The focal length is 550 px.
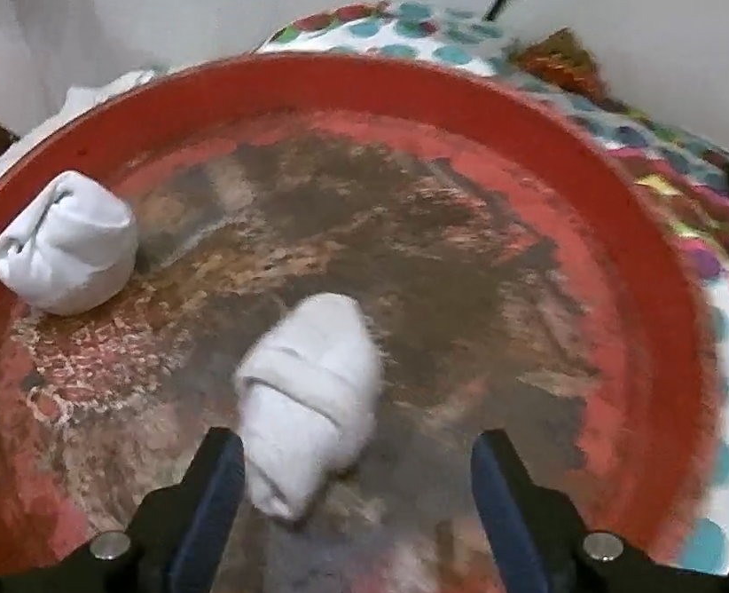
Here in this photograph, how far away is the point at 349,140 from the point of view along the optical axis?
0.985ft

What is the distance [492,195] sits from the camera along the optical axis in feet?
0.90

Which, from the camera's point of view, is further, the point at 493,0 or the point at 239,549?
the point at 493,0

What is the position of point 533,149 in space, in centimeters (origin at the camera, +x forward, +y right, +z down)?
(27.7, 9.1, -7.9)

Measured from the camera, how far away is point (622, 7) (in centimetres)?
31.0

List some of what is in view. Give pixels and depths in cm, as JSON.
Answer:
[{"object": "worn round red tray", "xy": [631, 232], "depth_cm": 23.0}]

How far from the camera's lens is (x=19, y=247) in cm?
19.0

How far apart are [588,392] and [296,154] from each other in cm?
19.3

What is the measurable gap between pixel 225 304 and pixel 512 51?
11.14 inches

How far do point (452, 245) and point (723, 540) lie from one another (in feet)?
0.58

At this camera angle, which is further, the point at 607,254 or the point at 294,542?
the point at 607,254

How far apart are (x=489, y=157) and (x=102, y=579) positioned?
0.915ft

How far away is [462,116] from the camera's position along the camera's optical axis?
29.5 centimetres

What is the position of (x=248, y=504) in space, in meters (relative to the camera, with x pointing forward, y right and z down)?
(0.172, -0.039, 0.070)

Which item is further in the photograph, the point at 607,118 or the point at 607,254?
the point at 607,118

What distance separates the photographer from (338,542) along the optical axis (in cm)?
16.5

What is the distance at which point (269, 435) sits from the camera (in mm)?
155

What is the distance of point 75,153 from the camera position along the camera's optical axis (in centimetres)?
25.4
